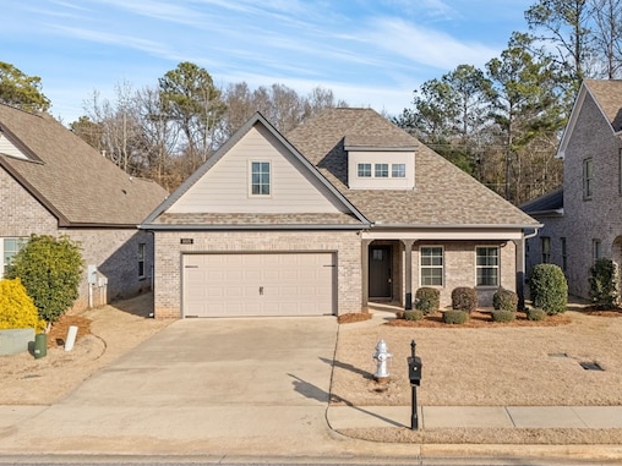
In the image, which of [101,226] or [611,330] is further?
[101,226]

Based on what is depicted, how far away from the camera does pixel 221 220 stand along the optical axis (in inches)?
634

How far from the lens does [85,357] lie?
1204 centimetres

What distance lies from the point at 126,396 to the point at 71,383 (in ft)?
5.42

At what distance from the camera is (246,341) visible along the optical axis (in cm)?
1316

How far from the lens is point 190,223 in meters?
16.0

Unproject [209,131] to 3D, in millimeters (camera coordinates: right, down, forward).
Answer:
(-9565, -9675, 46389)

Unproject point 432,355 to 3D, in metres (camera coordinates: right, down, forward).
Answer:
(2.91, 2.92, 11.36)

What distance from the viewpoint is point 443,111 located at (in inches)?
1536

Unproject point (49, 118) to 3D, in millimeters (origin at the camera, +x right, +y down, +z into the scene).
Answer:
(-12830, -5669, 24423)

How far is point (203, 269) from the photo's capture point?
16346 millimetres

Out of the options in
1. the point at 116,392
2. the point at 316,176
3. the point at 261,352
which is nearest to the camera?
the point at 116,392

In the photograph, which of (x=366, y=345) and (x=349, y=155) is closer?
(x=366, y=345)

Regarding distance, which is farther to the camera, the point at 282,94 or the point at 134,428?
the point at 282,94

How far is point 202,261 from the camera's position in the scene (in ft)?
53.6

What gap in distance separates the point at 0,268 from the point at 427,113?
3172cm

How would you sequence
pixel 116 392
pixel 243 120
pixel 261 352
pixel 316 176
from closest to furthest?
1. pixel 116 392
2. pixel 261 352
3. pixel 316 176
4. pixel 243 120

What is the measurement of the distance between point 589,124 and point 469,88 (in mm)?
20545

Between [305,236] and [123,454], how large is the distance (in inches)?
394

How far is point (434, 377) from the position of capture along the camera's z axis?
9.70 metres

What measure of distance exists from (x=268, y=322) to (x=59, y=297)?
610 cm

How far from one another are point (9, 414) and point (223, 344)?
5.27m

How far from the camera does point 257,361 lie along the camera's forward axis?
1134 centimetres
